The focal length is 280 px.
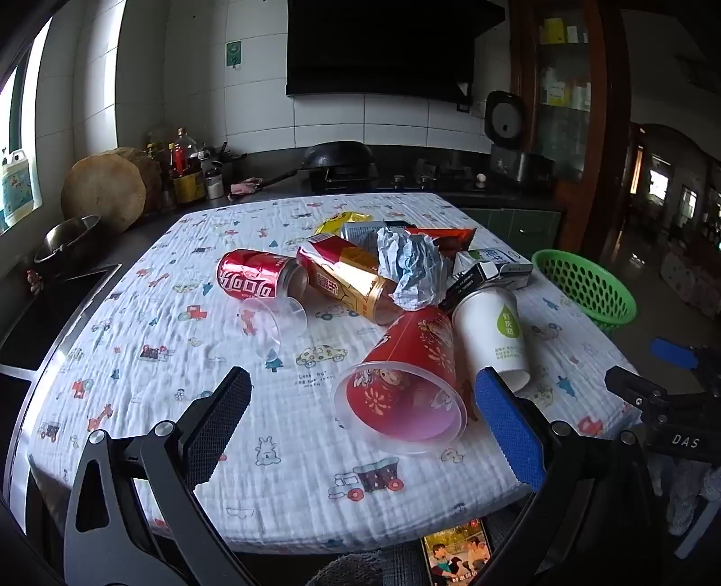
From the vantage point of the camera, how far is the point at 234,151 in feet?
3.576

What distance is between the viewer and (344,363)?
0.873 ft

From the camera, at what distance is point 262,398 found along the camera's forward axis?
0.226 metres

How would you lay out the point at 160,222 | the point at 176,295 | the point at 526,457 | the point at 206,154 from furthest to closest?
1. the point at 206,154
2. the point at 160,222
3. the point at 176,295
4. the point at 526,457

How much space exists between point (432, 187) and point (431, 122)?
54.5 centimetres

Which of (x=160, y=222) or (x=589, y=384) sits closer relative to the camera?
(x=589, y=384)

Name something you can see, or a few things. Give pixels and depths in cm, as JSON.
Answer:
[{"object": "white cup", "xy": [491, 334], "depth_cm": 21.7}, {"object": "red cup", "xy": [406, 383], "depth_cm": 24.0}]

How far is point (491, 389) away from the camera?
9.5cm

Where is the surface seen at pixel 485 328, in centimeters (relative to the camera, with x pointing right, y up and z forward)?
(10.7, -3.2, 22.4)

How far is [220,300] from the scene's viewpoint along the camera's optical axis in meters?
0.349

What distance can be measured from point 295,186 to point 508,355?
3.006 feet

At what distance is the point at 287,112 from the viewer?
3.439 ft

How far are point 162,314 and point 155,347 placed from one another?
0.069 m

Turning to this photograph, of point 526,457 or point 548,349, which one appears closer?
point 526,457

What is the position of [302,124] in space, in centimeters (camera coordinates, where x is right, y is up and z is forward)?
(-28.1, 77.1, 109.8)

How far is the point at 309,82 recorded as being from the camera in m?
0.936

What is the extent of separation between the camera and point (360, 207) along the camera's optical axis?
2.200ft
